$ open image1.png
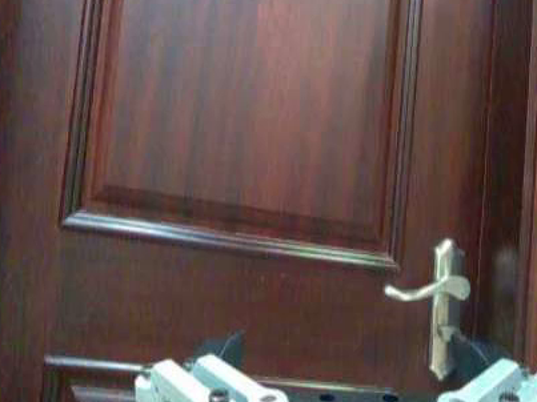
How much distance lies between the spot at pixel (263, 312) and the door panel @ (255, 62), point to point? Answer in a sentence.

They're about 9.5 in apart.

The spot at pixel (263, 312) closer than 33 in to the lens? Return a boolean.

true

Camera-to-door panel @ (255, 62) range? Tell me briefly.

Roughly 22.5 in from the viewpoint.

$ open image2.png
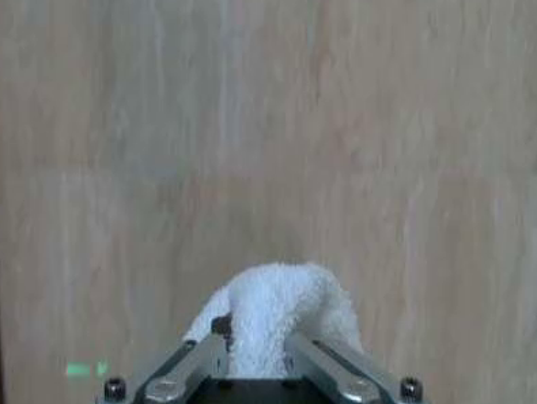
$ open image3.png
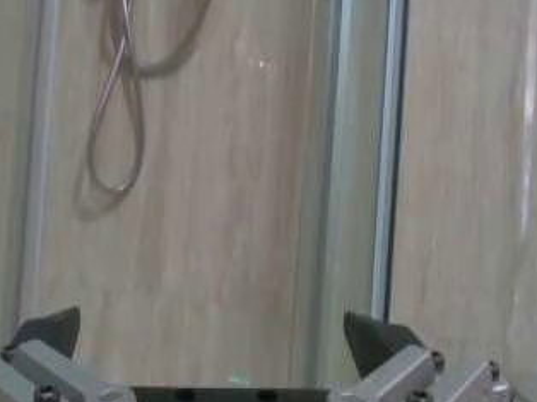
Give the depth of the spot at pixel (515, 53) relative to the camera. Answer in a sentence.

It's roughly 46.0 in from the lens.

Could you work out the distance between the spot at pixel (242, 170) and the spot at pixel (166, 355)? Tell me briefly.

Estimated: 11.6 in.

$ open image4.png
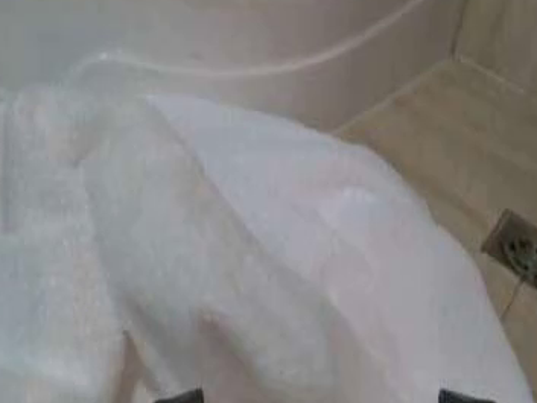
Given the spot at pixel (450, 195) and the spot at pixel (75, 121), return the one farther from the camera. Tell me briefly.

The spot at pixel (450, 195), I'd say.

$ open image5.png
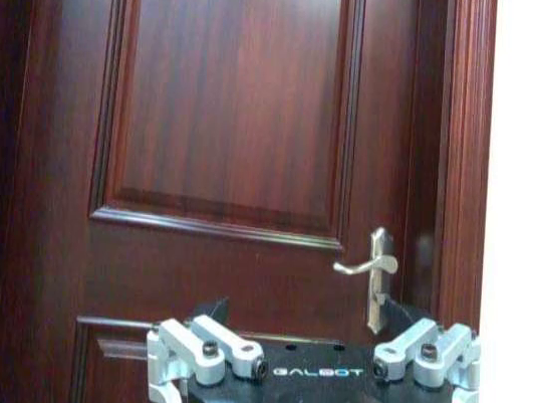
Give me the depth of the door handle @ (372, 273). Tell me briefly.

22.0 in, roughly.

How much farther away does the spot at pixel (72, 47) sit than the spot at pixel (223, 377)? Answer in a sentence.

The spot at pixel (72, 47) sits 16.1 in further back.

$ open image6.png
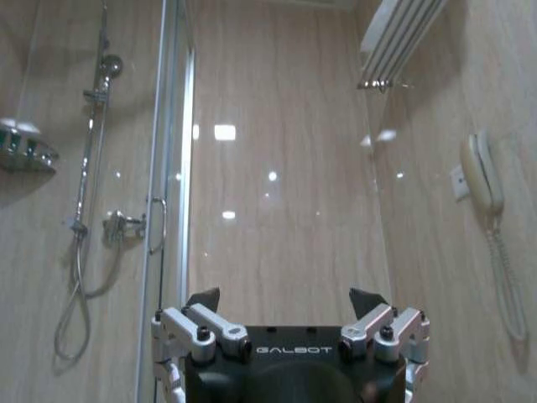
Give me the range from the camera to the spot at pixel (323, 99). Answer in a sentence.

Its depth is about 60.4 in.

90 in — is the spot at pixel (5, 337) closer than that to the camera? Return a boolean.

true

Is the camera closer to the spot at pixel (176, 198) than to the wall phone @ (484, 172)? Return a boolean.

false

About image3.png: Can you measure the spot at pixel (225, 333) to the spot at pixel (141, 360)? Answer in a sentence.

The distance is about 6.3 in.

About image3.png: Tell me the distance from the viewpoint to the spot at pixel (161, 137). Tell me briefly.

Close to 41.2 in.

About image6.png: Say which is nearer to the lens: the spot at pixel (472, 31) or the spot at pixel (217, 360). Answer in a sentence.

The spot at pixel (217, 360) sits closer.

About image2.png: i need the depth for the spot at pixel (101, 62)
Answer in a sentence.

It's about 12.9 in away.

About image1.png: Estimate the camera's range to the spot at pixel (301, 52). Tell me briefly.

Somewhere near 22.6 in.

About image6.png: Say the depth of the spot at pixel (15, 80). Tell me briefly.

Close to 49.3 in.

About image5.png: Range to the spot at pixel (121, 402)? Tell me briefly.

Approximately 20.7 in.

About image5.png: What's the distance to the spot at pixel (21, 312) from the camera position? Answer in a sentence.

The spot at pixel (21, 312) sits about 20.3 in away.

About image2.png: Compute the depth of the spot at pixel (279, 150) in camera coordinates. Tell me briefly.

13.7 in, roughly.

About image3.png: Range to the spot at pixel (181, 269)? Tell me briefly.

Estimated at 41.1 in.

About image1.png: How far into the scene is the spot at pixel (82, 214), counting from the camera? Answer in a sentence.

It's 21.7 in away.

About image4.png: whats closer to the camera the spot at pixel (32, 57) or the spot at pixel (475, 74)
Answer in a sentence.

Pretty sure it's the spot at pixel (32, 57).

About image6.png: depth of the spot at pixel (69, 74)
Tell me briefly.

Around 53.2 in.

